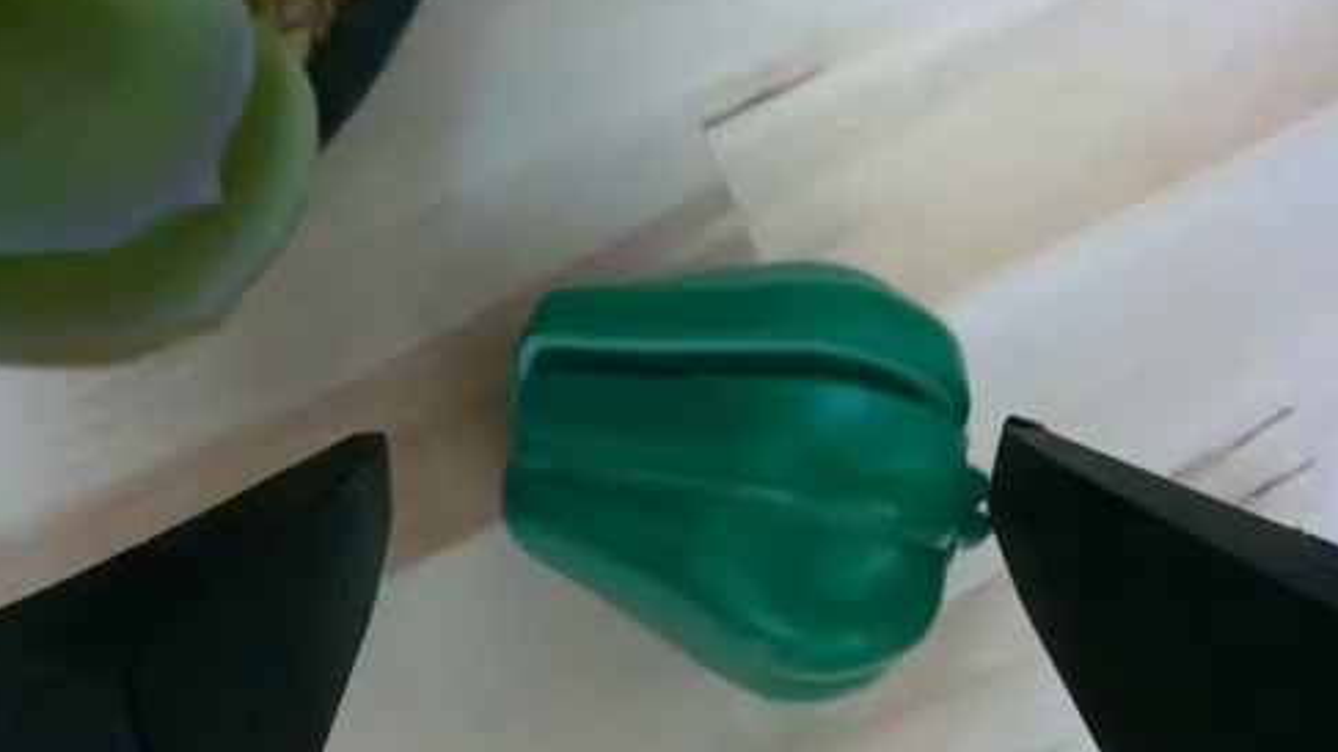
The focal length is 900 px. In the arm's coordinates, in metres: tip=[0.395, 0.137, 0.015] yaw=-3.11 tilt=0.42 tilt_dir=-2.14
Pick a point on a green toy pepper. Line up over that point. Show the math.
Green toy pepper: pixel (750, 491)
Spot straight below the gripper: (685, 468)
Gap right in the picture ≈ 0.003 m
Gap up in the picture ≈ -0.001 m
Picture right, in the arm's axes = (cos(yaw), sin(yaw)) = (cos(-3.11), sin(-3.11)) = (-1.000, -0.032)
Picture up, in the arm's axes = (-sin(yaw), cos(yaw)) = (0.032, -1.000)
Move = gap right * picture right + gap up * picture up = 0.003 * (-1.000, -0.032) + (-0.001) * (0.032, -1.000) = (-0.003, 0.001) m
Goal = tip + move = (0.395, 0.137) + (-0.003, 0.001) = (0.392, 0.138) m
Distance to move = sqrt((-0.003)^2 + 0.001^2) = 0.003 m
Lined up to begin with (within 0.02 m)? 0.003 < 0.02, so yes
